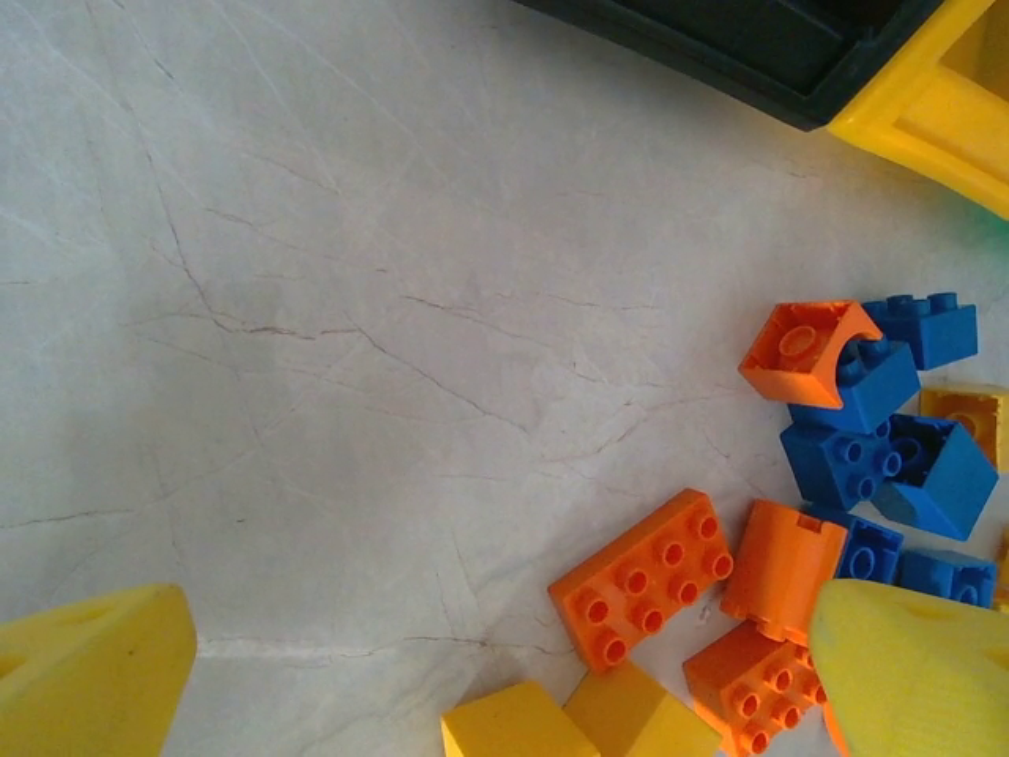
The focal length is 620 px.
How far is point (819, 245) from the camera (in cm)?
23.7
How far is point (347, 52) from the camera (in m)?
0.161
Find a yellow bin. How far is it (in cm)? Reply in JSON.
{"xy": [930, 114], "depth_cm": 19.2}
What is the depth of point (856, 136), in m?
0.192
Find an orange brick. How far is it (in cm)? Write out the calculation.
Position in the image: (621, 595)
Endpoints: (569, 635), (720, 527)
Size in the image = √((720 − 569)² + (635 − 527)²) = 186 px
Real size ≈ 6.2 cm
Depth = focal length × real size ÷ size in the image = 620 × 6.2 ÷ 186 = 20.7 cm
